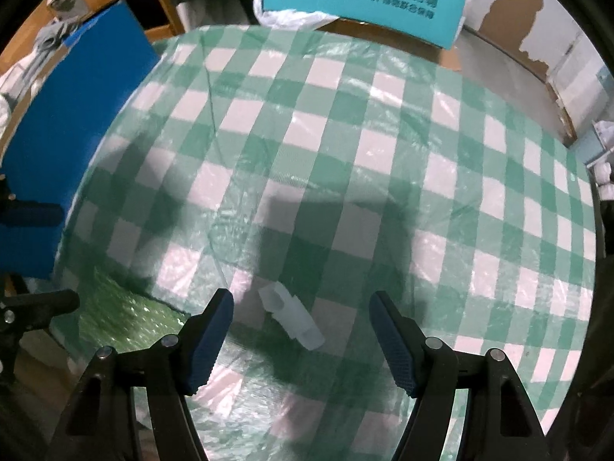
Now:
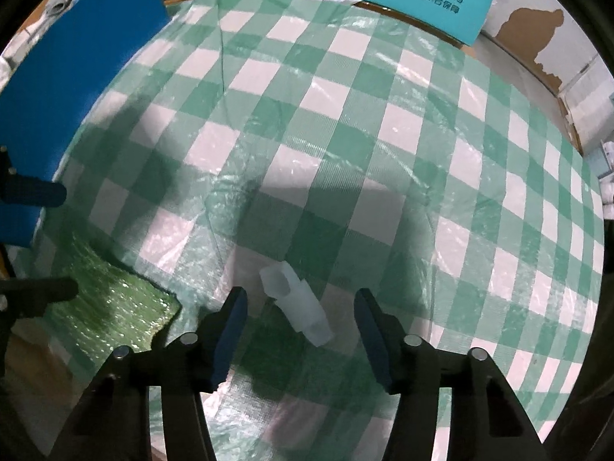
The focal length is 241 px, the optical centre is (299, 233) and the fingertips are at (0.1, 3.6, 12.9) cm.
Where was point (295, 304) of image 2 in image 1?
[289, 316]
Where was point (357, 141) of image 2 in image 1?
[336, 169]
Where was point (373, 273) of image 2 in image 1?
[356, 284]
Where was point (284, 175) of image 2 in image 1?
[273, 206]
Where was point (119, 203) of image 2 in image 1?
[134, 239]
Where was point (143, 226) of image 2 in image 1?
[157, 258]
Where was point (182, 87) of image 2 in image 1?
[178, 130]
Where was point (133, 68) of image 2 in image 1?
[131, 112]
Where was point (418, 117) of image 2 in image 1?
[392, 138]
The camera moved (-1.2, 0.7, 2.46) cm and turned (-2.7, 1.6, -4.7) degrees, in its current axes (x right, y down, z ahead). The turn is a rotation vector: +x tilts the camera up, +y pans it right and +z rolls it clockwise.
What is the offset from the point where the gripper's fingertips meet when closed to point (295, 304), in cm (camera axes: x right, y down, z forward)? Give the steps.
Match in image 1: (289, 316)
Lens distortion: small
With the camera's turn undone = (289, 316) rotated by (2.7, -1.6, 4.7) degrees = (276, 302)
Parallax in x = 276 - 295 = -19 px
Pixels from centre = 276 - 299 = -23 px
Depth = (focal length · move right - pixels from centre · move ahead) / parallax = (241 · (-1.2) - (-23) · 2.46) / (-19) = (-289.2 - (-56.58)) / (-19) = -232.62 / (-19) = 12.2 cm
Right of the camera = (x - centre x) · depth / focal length = (295 - 299) · 12.2 / 241 = -0.2 cm
Down from the camera = (y - centre y) · depth / focal length = (304 - 233) · 12.2 / 241 = 3.6 cm
Offset = (right, down, depth) - fingertips = (-0.2, 3.6, 12.2) - (0.1, 3.6, 12.9) = (-0.3, 0.0, -0.7) cm
Would closing now pinch that exact spot? yes
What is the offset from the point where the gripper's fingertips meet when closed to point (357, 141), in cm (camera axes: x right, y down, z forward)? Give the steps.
Match in image 1: (336, 169)
Lens distortion: too large to triangulate
Depth by eye ≈ 14.8 cm
Right of the camera ≈ 3.9 cm
Down from the camera ≈ -6.0 cm
Offset = (right, down, depth) - fingertips = (3.9, -6.0, 14.8) - (0.1, 3.6, 12.9) = (3.8, -9.6, 1.9) cm
Would closing now pinch that exact spot? no
